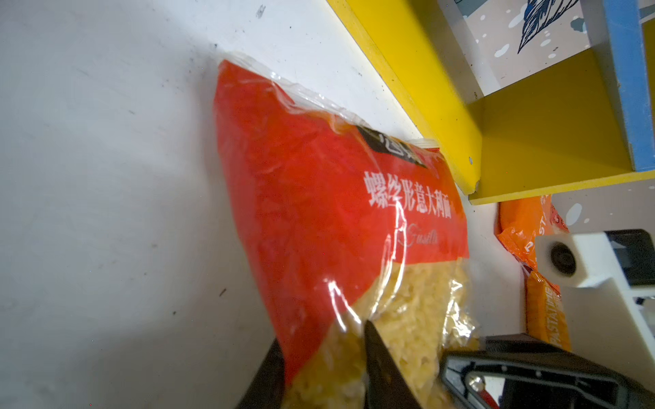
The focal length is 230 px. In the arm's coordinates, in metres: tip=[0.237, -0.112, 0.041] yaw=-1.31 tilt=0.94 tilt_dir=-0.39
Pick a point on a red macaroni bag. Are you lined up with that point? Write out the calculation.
Red macaroni bag: pixel (349, 212)
Spot straight below the gripper: (324, 332)
Offset right in the picture ≈ 0.000 m
Offset up in the picture ≈ 0.044 m
Picture right, in the arm's axes = (cos(yaw), sin(yaw)) = (cos(-1.31), sin(-1.31)) = (0.258, -0.966)
Picture up, in the arm's axes = (-sin(yaw), cos(yaw)) = (0.966, 0.258)
Move = offset right × picture right + offset up × picture up = 0.000 × (0.258, -0.966) + 0.044 × (0.966, 0.258) = (0.043, 0.011) m
Target = tip + move = (0.237, -0.112) + (0.043, 0.011) = (0.280, -0.101) m
Length of the move = √(0.043² + 0.011²) = 0.044 m
Lined up (within 0.02 m)? 0.044 ≥ 0.02, so no
